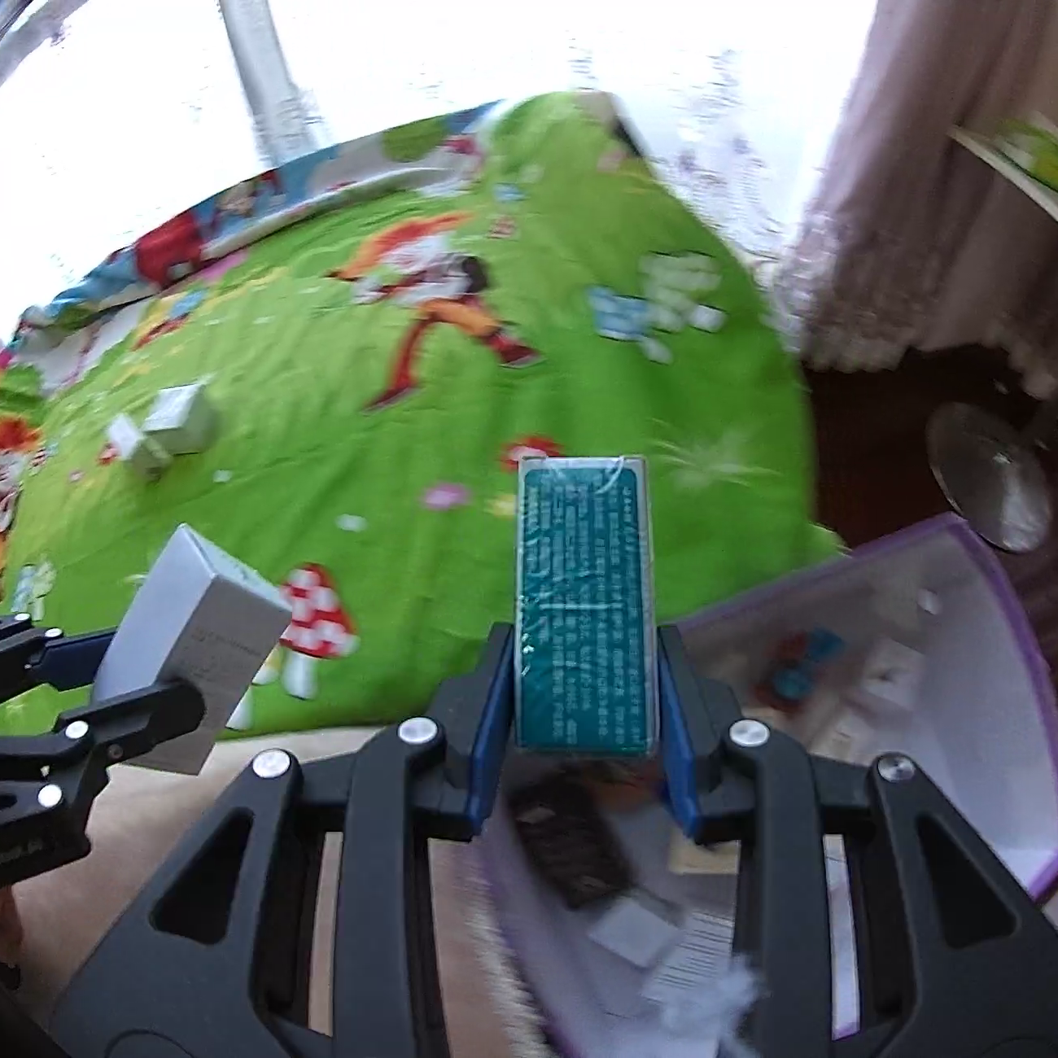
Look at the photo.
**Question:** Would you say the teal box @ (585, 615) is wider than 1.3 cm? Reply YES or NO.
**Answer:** YES.

